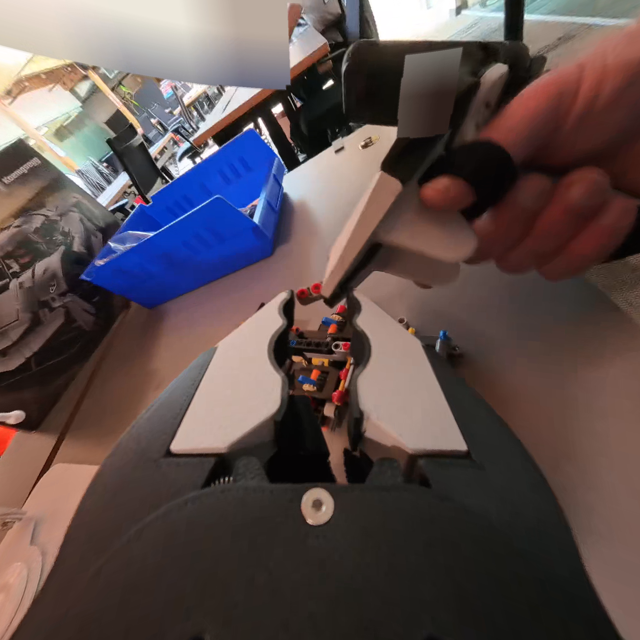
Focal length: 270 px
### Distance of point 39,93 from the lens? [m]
Roughly 4.40 m from the viewpoint.

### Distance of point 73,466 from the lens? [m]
Roughly 0.31 m from the viewpoint.

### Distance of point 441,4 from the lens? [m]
Roughly 3.10 m from the viewpoint.

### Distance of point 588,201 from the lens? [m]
Roughly 0.12 m from the viewpoint.

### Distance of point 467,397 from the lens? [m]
Roughly 0.08 m from the viewpoint.

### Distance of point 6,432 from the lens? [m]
Roughly 1.50 m from the viewpoint.

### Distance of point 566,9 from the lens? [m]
I'd estimate 1.92 m.

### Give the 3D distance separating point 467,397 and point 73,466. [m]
0.43 m or so.

